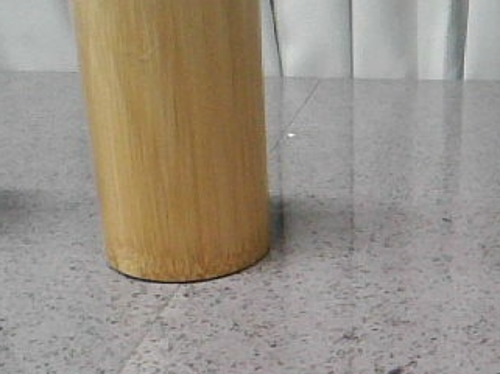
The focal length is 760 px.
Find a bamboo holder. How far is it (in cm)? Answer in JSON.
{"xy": [169, 39], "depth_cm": 31.0}
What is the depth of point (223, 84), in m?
0.327
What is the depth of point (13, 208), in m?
0.443
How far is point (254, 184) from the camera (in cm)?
36.1
